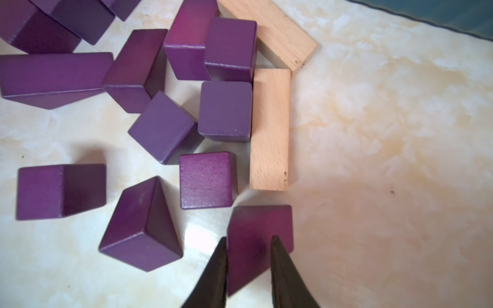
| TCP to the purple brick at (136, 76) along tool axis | 6 centimeters |
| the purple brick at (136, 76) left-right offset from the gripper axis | Left by 8 centimeters |
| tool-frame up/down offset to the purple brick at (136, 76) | Up by 8 centimeters |
